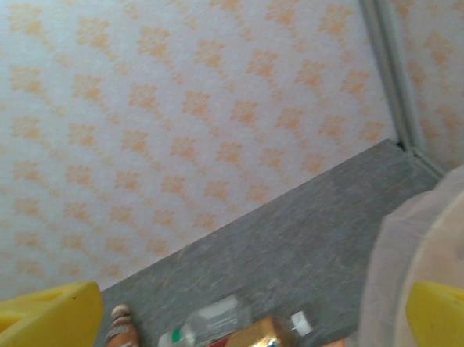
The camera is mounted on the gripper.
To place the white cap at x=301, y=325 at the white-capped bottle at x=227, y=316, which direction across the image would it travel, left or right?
Left.
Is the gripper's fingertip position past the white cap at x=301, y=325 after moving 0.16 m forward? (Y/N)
N.
